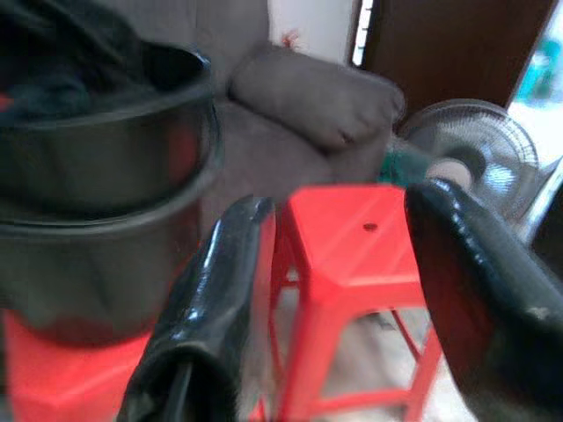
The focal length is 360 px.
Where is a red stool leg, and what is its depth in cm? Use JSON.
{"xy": [315, 336], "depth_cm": 59.1}
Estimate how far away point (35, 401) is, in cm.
37.6
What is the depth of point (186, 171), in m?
0.341
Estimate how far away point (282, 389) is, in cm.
70.3
